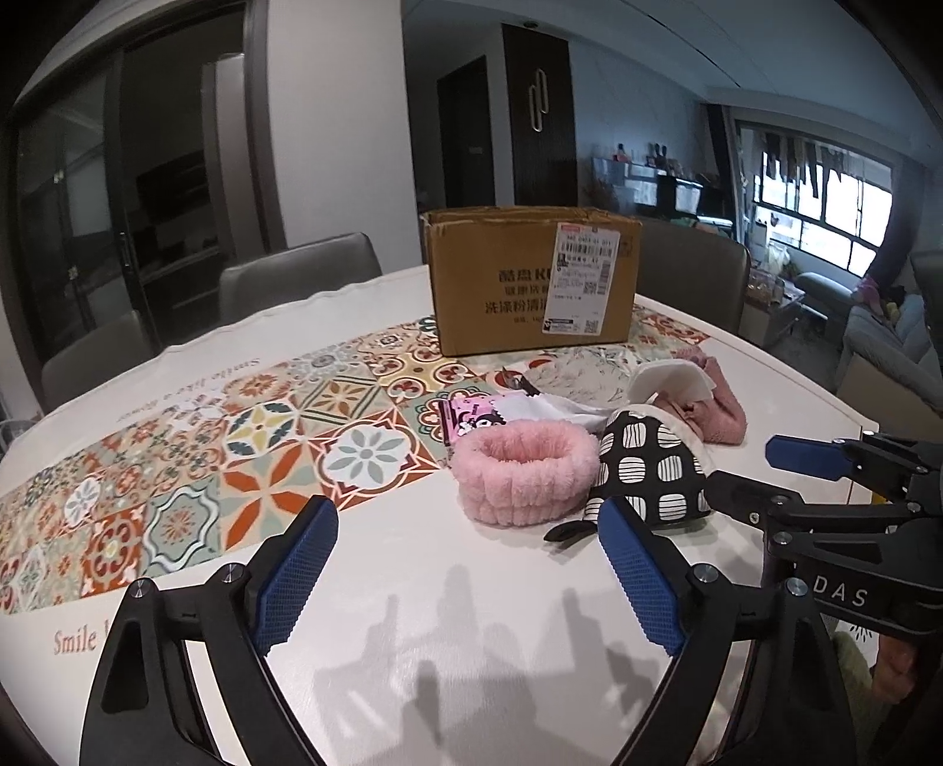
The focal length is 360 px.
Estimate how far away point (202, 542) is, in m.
0.207
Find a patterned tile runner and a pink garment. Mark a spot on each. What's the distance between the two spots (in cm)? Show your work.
Patterned tile runner: pixel (207, 477), depth: about 26.6 cm
Pink garment: pixel (522, 472), depth: about 19.2 cm
Offset in the image plane: about 27.0 cm
Depth offset = 26.6 - 19.2 = 7.4 cm
Straight-line distance = sqrt(offset in the image plane^2 + depth offset^2) = sqrt(27.0^2 + 7.4^2) = 28.0 cm
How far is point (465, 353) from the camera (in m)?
0.404
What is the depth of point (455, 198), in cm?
325.3
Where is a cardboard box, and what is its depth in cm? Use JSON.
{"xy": [489, 256], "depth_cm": 34.0}
